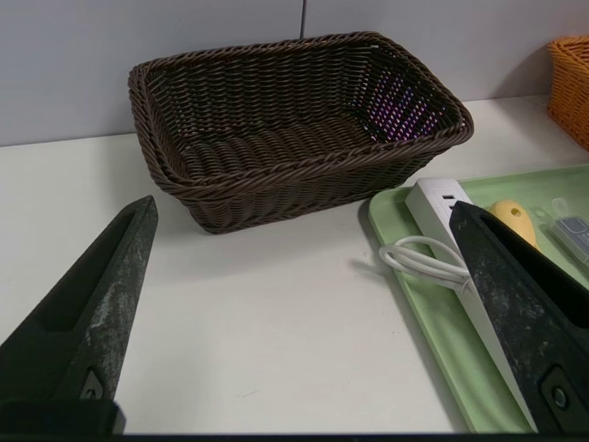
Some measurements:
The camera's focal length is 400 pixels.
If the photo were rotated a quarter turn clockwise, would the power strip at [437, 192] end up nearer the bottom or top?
bottom
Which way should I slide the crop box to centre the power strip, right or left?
right
